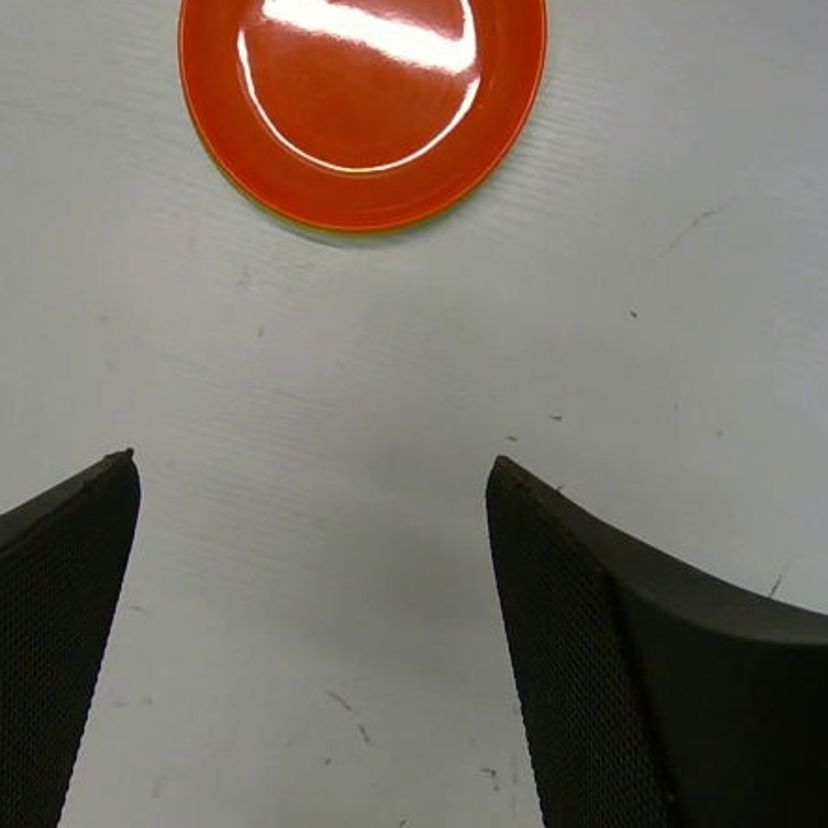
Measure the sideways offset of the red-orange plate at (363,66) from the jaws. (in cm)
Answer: right 1.5 centimeters
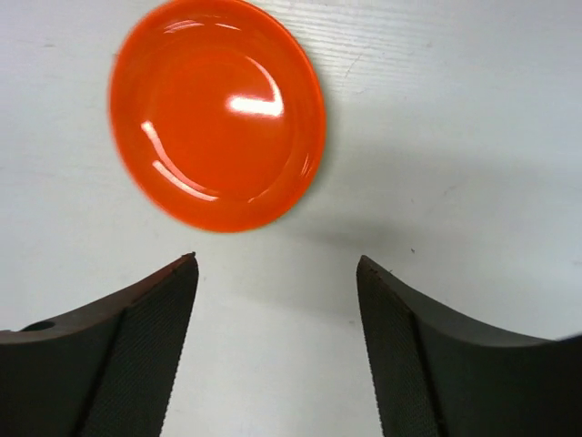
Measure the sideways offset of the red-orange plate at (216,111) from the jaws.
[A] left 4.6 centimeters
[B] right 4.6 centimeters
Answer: A
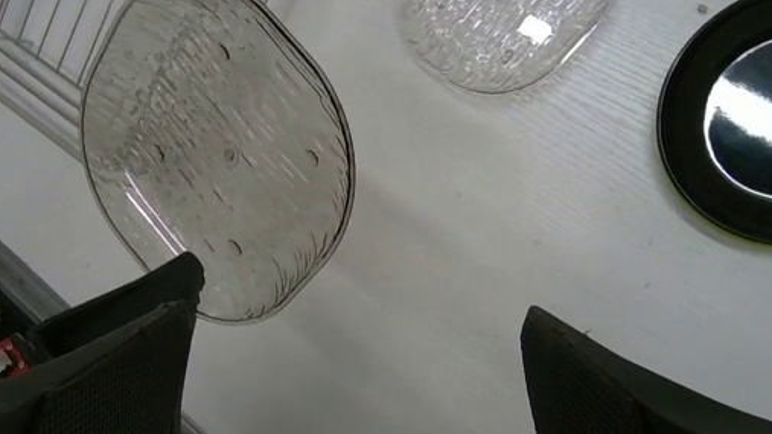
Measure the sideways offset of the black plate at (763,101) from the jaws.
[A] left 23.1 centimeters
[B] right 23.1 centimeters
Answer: B
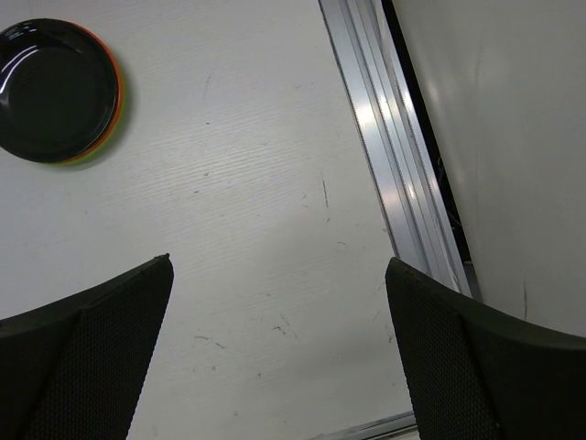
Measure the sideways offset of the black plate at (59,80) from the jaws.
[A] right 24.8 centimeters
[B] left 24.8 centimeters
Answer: B
